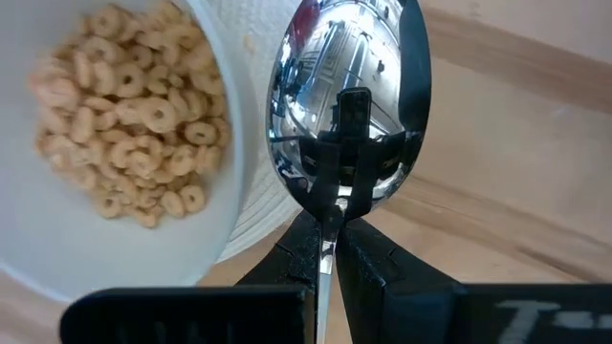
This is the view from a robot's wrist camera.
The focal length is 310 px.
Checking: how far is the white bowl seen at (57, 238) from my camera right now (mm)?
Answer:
157 mm
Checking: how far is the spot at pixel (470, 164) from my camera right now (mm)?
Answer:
150 mm
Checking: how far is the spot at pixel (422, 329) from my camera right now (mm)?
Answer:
45 mm
